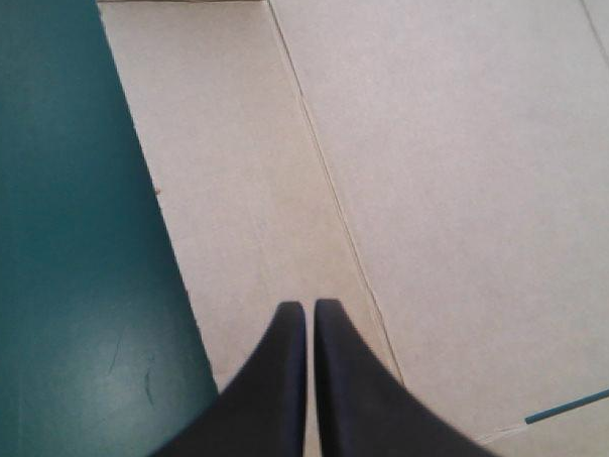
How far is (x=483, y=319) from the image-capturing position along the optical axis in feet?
0.928

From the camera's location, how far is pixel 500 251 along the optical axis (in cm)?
28.4

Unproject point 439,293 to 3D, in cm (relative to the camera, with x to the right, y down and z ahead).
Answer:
(7.6, 3.6, 28.5)

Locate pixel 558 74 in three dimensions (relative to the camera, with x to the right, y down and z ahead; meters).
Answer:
(0.149, -0.091, 0.292)

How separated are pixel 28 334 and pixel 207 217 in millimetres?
130

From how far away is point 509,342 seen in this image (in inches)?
11.08

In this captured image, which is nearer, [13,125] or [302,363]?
[302,363]

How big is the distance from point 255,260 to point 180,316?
6.3cm

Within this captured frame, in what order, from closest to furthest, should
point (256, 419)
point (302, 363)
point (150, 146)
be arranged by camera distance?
point (256, 419) < point (302, 363) < point (150, 146)

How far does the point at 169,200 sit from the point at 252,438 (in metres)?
0.198

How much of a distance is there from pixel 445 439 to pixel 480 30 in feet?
0.935

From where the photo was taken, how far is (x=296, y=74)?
29.2 cm

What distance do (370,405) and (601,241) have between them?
0.852 feet

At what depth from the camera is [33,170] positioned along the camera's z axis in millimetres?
295

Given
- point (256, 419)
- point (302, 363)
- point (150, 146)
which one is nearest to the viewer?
point (256, 419)

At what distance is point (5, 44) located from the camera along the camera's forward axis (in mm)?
301

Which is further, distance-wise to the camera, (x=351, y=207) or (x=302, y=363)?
(x=351, y=207)

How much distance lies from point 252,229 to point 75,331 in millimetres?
120

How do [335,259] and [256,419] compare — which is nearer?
[256,419]

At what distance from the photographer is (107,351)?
0.942ft

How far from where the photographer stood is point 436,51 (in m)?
0.294

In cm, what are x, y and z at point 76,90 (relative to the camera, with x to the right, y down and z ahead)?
(-13.7, -8.3, 29.8)

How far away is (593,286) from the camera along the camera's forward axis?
0.921ft
